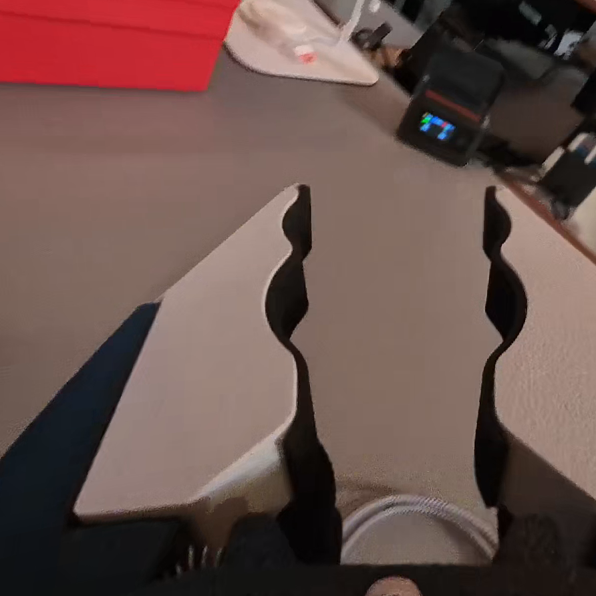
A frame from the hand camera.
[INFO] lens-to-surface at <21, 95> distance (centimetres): 37.9
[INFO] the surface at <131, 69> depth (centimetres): 40.1
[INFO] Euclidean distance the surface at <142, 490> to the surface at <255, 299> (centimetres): 3.6
